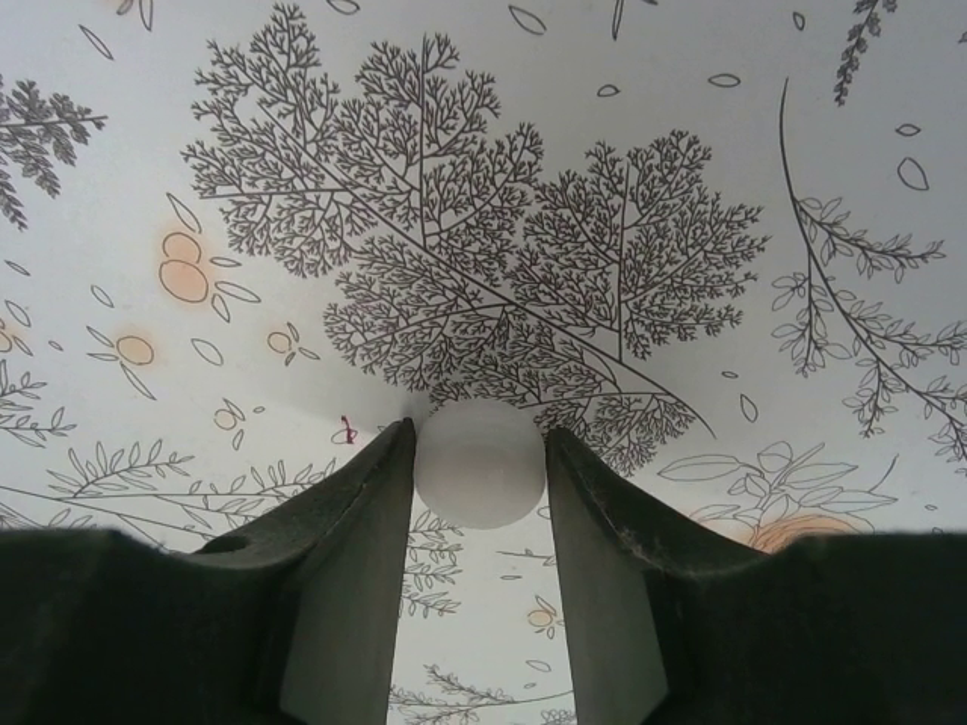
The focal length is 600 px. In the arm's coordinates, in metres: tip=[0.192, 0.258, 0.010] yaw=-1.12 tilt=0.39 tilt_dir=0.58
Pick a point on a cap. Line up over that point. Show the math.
Cap: at (481, 476)
Spot straight below the gripper: (479, 436)
Gap right in the image: about 0.001 m
Gap up in the image: about -0.003 m
Image right, in the arm's axes = (cos(yaw), sin(yaw)) = (cos(-1.12), sin(-1.12)) = (0.436, -0.900)
Image up, in the arm's axes = (-sin(yaw), cos(yaw)) = (0.900, 0.436)
Move = gap right * image right + gap up * image up = 0.001 * (0.436, -0.900) + (-0.003) * (0.900, 0.436) = (-0.002, -0.002) m
New position = tip + move = (0.192, 0.258) + (-0.002, -0.002) = (0.190, 0.256) m
Length of the move = sqrt((-0.002)^2 + (-0.002)^2) = 0.003 m
Lined up before the move (within 0.02 m)? 0.003 < 0.02, so yes
